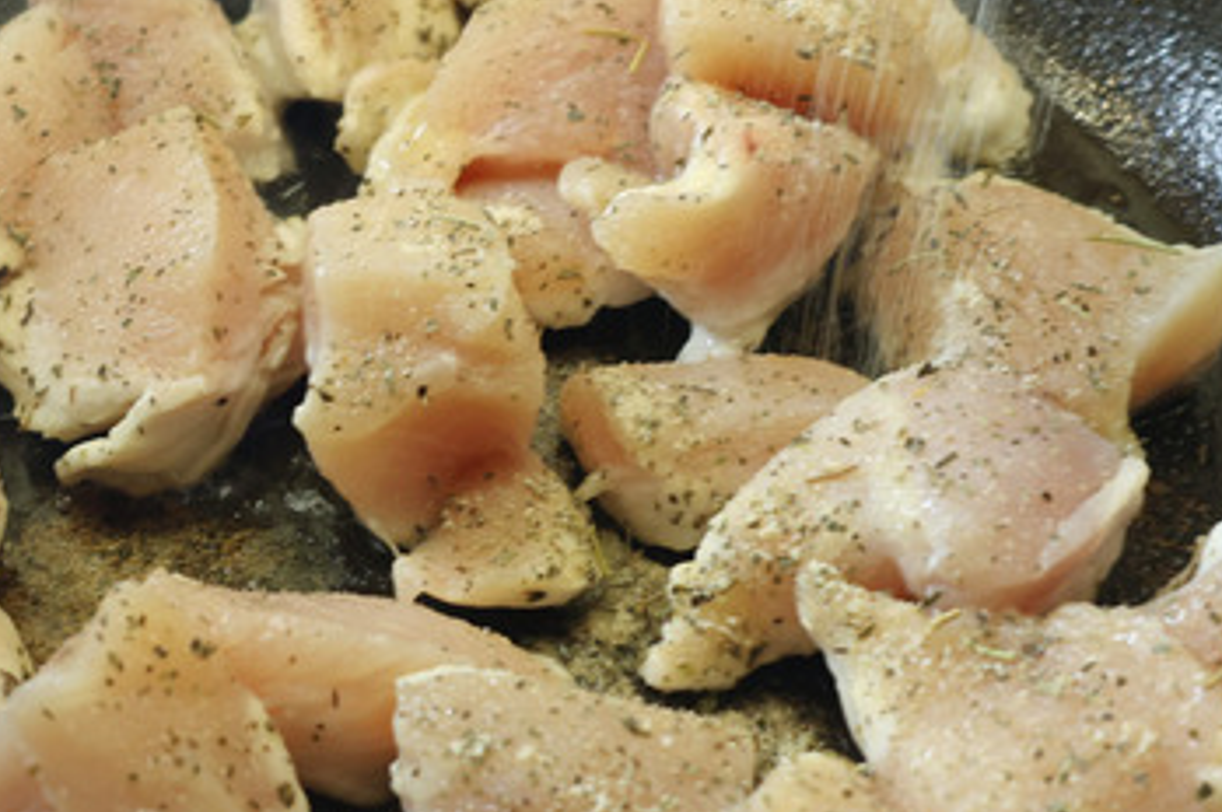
**Please, the length of the raw chicken piece at <905, 516>? Reply in plain English.**
Roughly 5.8 centimeters at its longest.

